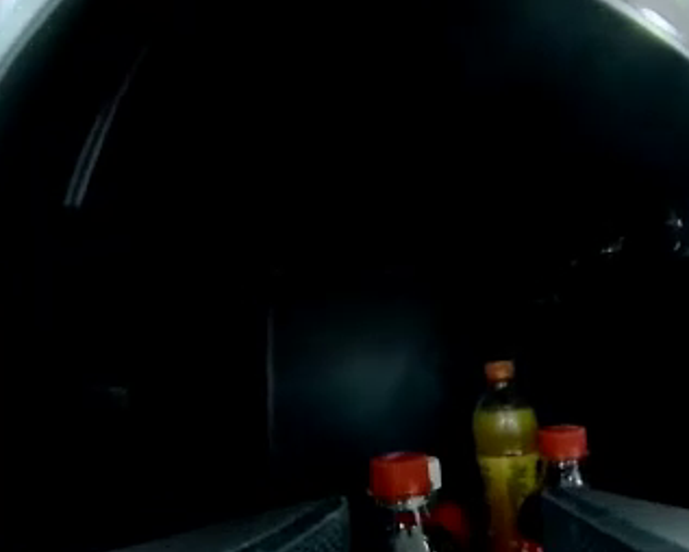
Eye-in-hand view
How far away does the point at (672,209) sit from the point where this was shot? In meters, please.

0.128 meters

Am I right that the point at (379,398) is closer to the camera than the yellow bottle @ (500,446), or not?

no

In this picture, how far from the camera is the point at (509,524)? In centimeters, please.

20.9 centimeters

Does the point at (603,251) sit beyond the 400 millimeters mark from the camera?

no

